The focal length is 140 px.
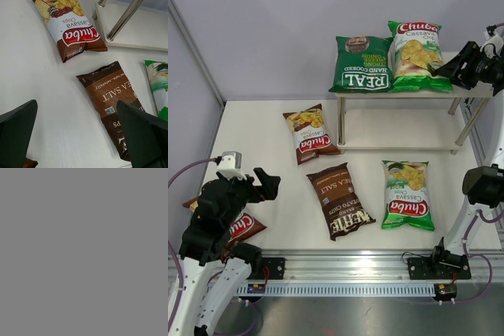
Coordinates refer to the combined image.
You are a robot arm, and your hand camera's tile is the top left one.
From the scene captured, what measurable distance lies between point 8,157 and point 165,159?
9.2 centimetres

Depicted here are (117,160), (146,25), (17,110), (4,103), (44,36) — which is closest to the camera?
(17,110)

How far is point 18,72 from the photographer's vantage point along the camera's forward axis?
0.385 meters

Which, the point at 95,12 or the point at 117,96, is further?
the point at 95,12

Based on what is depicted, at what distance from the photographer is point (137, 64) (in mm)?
565

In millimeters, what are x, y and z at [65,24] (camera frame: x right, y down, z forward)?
(-58, -182, 417)

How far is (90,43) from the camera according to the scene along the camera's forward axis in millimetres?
437

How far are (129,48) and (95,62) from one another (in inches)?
7.68

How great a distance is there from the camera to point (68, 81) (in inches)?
16.91

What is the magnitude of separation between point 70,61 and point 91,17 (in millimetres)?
249

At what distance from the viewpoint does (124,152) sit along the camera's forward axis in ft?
1.222

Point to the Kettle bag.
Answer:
[114, 101]

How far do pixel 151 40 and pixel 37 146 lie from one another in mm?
557

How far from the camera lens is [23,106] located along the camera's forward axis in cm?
11.7

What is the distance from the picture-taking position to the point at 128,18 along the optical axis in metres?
0.387

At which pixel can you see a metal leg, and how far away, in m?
[123, 19], 0.395 m

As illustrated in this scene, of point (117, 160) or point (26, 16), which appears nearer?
point (117, 160)

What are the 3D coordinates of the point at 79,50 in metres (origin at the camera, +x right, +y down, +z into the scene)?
(-0.013, -0.105, 0.430)

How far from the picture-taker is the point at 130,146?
11.2 centimetres
